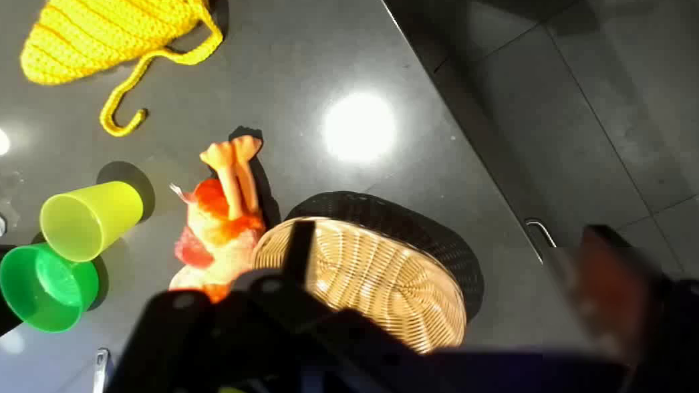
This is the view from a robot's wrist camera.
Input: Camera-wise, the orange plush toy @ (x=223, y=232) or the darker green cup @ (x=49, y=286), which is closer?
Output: The orange plush toy, it seems.
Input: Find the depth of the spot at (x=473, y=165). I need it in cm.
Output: The depth is 47.5 cm.
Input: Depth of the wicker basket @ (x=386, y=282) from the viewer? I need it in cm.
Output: I'd estimate 53.0 cm.
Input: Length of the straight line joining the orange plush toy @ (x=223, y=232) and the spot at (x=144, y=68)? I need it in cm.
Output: It's about 19.7 cm.
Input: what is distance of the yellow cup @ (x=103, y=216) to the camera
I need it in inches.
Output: 20.3 in or so.
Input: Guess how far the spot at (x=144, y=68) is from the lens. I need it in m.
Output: The spot at (x=144, y=68) sits about 0.522 m away.
